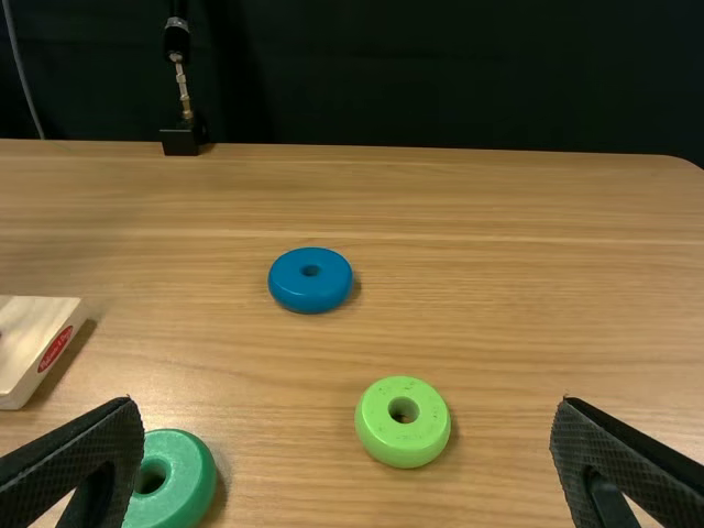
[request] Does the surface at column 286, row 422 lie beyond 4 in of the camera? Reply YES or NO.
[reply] YES
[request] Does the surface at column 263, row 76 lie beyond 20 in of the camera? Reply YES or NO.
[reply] YES
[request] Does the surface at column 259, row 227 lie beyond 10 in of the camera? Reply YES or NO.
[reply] YES
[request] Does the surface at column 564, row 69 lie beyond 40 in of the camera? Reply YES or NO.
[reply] NO
